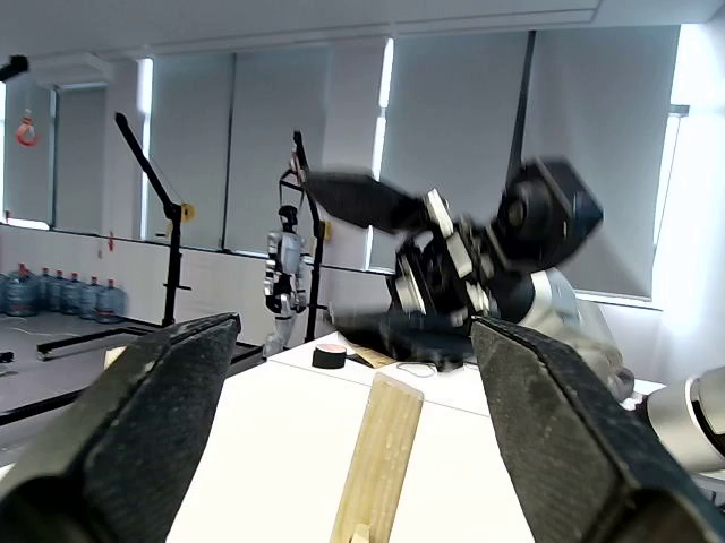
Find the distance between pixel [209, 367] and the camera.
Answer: approx. 0.080 m
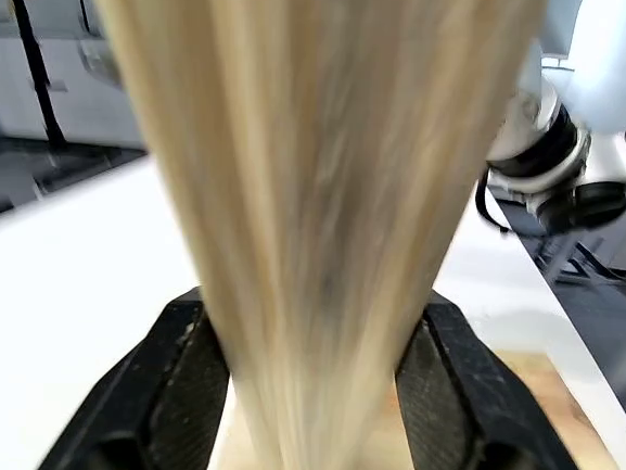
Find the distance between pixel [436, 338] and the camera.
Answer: approx. 0.061 m
